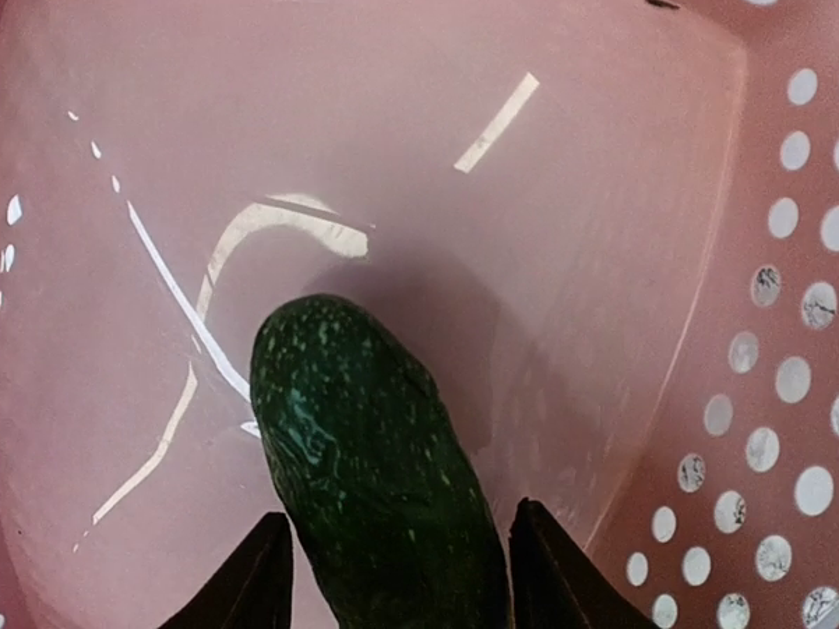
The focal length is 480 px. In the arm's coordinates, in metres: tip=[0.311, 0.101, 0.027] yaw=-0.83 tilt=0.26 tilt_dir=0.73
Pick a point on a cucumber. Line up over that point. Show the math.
Cucumber: pixel (373, 476)
Spot straight below the gripper: (397, 533)
Gap right in the picture ≈ -0.004 m
Gap up in the picture ≈ 0.025 m
Picture right, in the arm's axes = (cos(yaw), sin(yaw)) = (cos(-0.83), sin(-0.83)) = (0.675, -0.738)
Picture up, in the arm's axes = (-sin(yaw), cos(yaw)) = (0.738, 0.675)
Move = gap right × picture right + gap up × picture up = -0.004 × (0.675, -0.738) + 0.025 × (0.738, 0.675) = (0.016, 0.020) m
Target = tip + move = (0.311, 0.101) + (0.016, 0.020) = (0.327, 0.121) m
Length of the move = √(0.016² + 0.020²) = 0.026 m
Lined up to begin with (within 0.02 m)? 0.026 ≥ 0.02, so no
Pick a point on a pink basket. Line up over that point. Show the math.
Pink basket: pixel (575, 183)
Spot straight below the gripper: (397, 533)
Gap right in the picture ≈ 0.039 m
Gap up in the picture ≈ 0.073 m
Picture right, in the arm's axes = (cos(yaw), sin(yaw)) = (cos(-0.83), sin(-0.83)) = (0.675, -0.738)
Picture up, in the arm's axes = (-sin(yaw), cos(yaw)) = (0.738, 0.675)
Move = gap right × picture right + gap up × picture up = 0.039 × (0.675, -0.738) + 0.073 × (0.738, 0.675) = (0.080, 0.020) m
Target = tip + move = (0.311, 0.101) + (0.080, 0.020) = (0.391, 0.121) m
Length of the move = √(0.080² + 0.020²) = 0.082 m
Lined up to begin with (within 0.02 m)? 0.082 ≥ 0.02, so no
